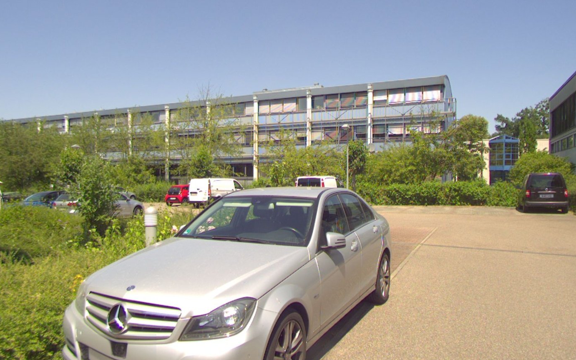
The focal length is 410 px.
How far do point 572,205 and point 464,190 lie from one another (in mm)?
5877

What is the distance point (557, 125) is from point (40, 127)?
58987 millimetres

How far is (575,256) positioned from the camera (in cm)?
869

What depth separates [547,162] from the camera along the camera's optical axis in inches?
1177

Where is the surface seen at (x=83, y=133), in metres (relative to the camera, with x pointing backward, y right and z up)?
(-40.73, -20.81, 4.53)

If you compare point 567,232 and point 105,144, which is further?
point 105,144

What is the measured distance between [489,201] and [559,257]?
17.3 metres

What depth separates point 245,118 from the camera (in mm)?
44177

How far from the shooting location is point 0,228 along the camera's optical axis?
590 inches

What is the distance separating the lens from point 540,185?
64.8ft

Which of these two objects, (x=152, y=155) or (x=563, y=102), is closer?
(x=563, y=102)

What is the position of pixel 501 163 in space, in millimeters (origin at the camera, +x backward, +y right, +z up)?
(-66843, 33125, 2483)

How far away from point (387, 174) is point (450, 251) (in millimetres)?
18469

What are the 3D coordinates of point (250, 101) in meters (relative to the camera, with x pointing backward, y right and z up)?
(-43.95, -4.05, 8.02)

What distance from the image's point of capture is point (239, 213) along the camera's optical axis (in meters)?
4.95

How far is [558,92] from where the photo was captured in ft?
137

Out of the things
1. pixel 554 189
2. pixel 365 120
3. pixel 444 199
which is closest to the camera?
pixel 554 189

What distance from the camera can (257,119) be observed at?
43310 mm

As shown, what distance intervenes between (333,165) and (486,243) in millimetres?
20427

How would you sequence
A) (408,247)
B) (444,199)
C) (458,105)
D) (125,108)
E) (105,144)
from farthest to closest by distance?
1. (125,108)
2. (105,144)
3. (458,105)
4. (444,199)
5. (408,247)

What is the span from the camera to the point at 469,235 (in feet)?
39.5

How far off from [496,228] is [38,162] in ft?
143

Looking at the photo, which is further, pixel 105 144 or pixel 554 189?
pixel 105 144
